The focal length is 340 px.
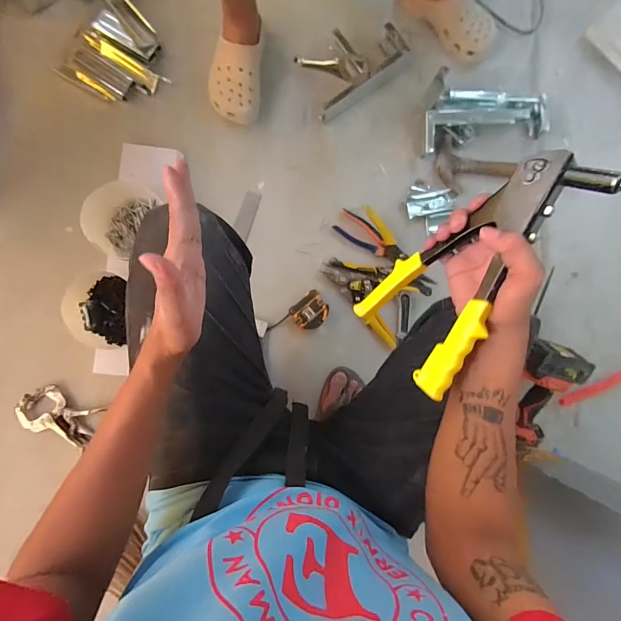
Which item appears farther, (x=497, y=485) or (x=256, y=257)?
(x=256, y=257)

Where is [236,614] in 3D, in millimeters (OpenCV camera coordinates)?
(-44, 182, 204)

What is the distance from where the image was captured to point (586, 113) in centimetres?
87.3

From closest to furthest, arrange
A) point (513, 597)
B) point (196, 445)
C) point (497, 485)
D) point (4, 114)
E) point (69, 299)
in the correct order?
point (513, 597) → point (497, 485) → point (196, 445) → point (69, 299) → point (4, 114)

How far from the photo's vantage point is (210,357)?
41.1 centimetres

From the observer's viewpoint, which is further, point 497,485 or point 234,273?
point 234,273

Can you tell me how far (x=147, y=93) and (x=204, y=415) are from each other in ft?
2.371

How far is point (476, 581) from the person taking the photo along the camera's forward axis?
1.012ft

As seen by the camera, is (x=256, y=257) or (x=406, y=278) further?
(x=256, y=257)

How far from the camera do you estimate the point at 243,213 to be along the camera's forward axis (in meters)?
0.752

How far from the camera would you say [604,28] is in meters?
0.789

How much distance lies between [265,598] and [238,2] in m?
0.896

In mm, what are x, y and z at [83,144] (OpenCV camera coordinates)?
(-484, -353, 727)

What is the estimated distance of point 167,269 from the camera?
0.256m

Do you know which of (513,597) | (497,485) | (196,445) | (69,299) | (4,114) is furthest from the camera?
(4,114)

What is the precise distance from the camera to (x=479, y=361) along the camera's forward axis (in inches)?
14.06

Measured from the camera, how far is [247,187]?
2.487ft

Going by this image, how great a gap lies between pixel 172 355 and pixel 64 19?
84.4cm

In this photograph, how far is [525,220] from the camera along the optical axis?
313mm

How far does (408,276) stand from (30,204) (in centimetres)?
79.7

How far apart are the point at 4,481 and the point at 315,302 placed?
2.396ft

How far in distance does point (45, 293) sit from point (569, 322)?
121.8 centimetres

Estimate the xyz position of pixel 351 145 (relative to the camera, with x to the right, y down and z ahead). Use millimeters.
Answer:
(93, -372, 768)
